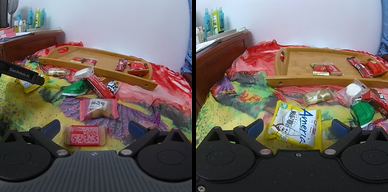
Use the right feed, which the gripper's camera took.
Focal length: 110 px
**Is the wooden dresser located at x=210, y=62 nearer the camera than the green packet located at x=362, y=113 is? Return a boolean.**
False

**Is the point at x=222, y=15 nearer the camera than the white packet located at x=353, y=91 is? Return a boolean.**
False

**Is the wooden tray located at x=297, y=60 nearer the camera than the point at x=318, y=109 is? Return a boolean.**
False

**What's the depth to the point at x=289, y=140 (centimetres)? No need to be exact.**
Looks like 14 centimetres.

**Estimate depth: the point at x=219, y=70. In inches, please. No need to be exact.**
Looks like 14 inches.

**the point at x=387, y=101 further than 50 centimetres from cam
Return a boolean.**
False

